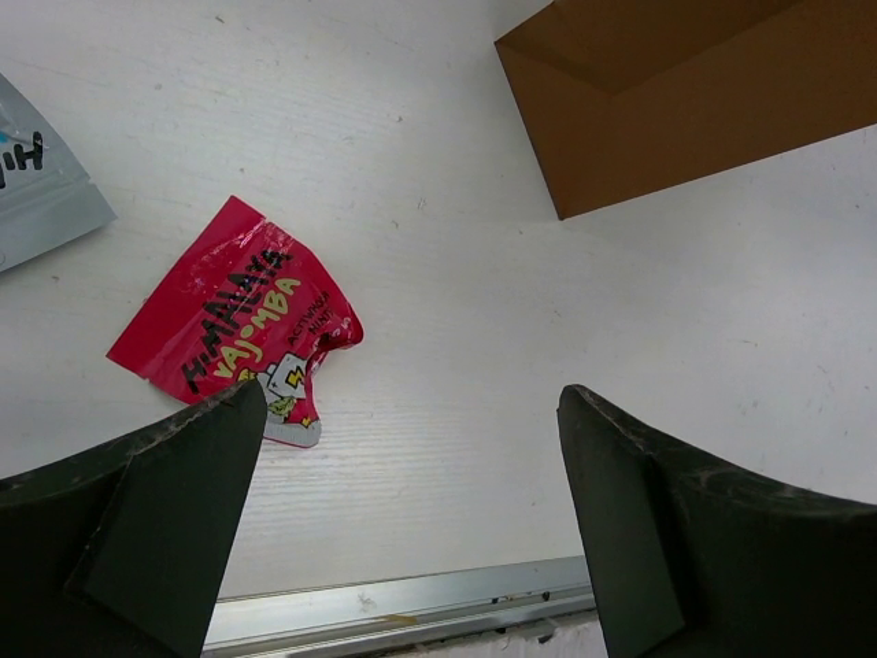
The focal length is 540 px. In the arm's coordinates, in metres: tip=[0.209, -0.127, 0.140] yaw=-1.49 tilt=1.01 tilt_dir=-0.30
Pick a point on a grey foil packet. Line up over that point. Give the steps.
Grey foil packet: at (52, 204)
Going straight down, the gripper lands at: (303, 375)
Error right in the image ≈ -0.095 m
Error up in the image ≈ 0.068 m
Image right, in the arm's axes = (cos(yaw), sin(yaw)) = (cos(-1.49), sin(-1.49)) = (0.081, -0.997)
Image up, in the arm's axes = (-sin(yaw), cos(yaw)) = (0.997, 0.081)
Move = error right × image right + error up × image up = -0.095 × (0.081, -0.997) + 0.068 × (0.997, 0.081) = (0.060, 0.100) m
Goal = tip + move = (0.209, -0.127) + (0.060, 0.100) = (0.269, -0.027) m
Distance to move = √(0.060² + 0.100²) = 0.117 m
Lined up already (within 0.02 m)? 0.117 ≥ 0.02, so no
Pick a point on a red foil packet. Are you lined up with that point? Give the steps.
Red foil packet: at (248, 307)
Going straight down, the gripper lands at: (303, 375)
Error right in the image ≈ -0.021 m
Error up in the image ≈ 0.030 m
Image right, in the arm's axes = (cos(yaw), sin(yaw)) = (cos(-1.49), sin(-1.49)) = (0.081, -0.997)
Image up, in the arm's axes = (-sin(yaw), cos(yaw)) = (0.997, 0.081)
Move = error right × image right + error up × image up = -0.021 × (0.081, -0.997) + 0.030 × (0.997, 0.081) = (0.028, 0.023) m
Goal = tip + move = (0.209, -0.127) + (0.028, 0.023) = (0.237, -0.104) m
Distance to move = √(0.028² + 0.023²) = 0.036 m
Lined up (within 0.02 m)? 0.036 ≥ 0.02, so no
